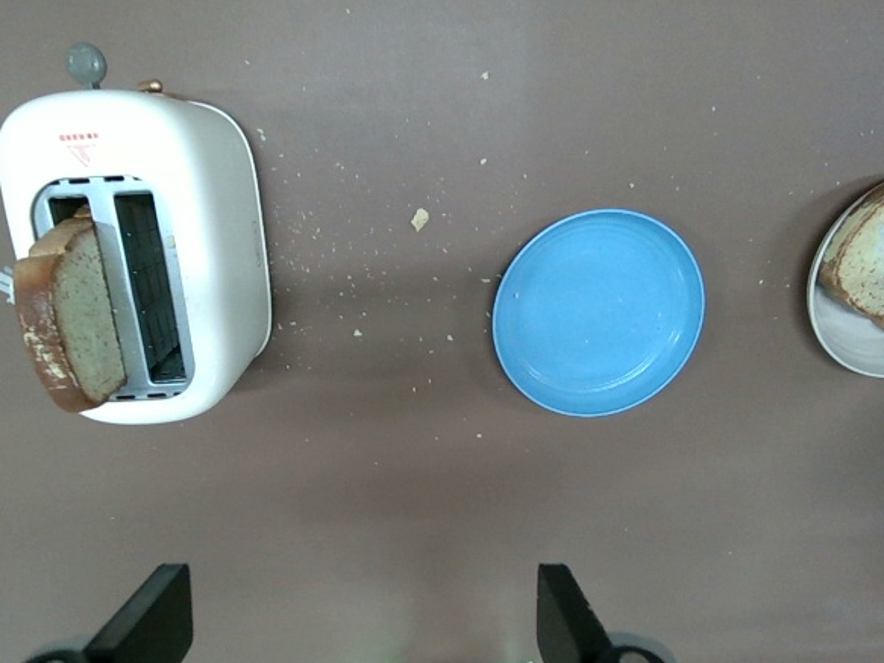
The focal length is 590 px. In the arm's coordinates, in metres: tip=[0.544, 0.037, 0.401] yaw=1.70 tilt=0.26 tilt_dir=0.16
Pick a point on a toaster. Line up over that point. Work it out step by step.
Toaster: at (158, 164)
Where the gripper would land: (388, 273)
Error right in the image ≈ -0.138 m
Error up in the image ≈ 0.105 m
Image right, in the arm's axes = (cos(yaw), sin(yaw)) = (cos(1.70), sin(1.70)) = (-0.129, 0.992)
Image up, in the arm's axes = (-sin(yaw), cos(yaw)) = (-0.992, -0.129)
Move = error right · image right + error up · image up = -0.138 · (-0.129, 0.992) + 0.105 · (-0.992, -0.129) = (-0.086, -0.150) m
Goal = tip + move = (0.544, 0.037) + (-0.086, -0.150) = (0.458, -0.113) m
Length of the move = √((-0.086)² + (-0.150)²) = 0.173 m
Lined up to begin with (within 0.02 m)? 0.173 ≥ 0.02, so no
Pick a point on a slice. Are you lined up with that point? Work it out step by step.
Slice: at (62, 305)
Where the gripper would land: (388, 273)
Error right in the image ≈ -0.181 m
Error up in the image ≈ 0.031 m (measured in the arm's xy plane; from this camera angle, the point appears below the landing spot)
Image right, in the arm's axes = (cos(yaw), sin(yaw)) = (cos(1.70), sin(1.70)) = (-0.129, 0.992)
Image up, in the arm's axes = (-sin(yaw), cos(yaw)) = (-0.992, -0.129)
Move = error right · image right + error up · image up = -0.181 · (-0.129, 0.992) + 0.031 · (-0.992, -0.129) = (-0.007, -0.184) m
Goal = tip + move = (0.544, 0.037) + (-0.007, -0.184) = (0.537, -0.147) m
Length of the move = √((-0.007)² + (-0.184)²) = 0.184 m
Lined up (within 0.02 m)? 0.184 ≥ 0.02, so no
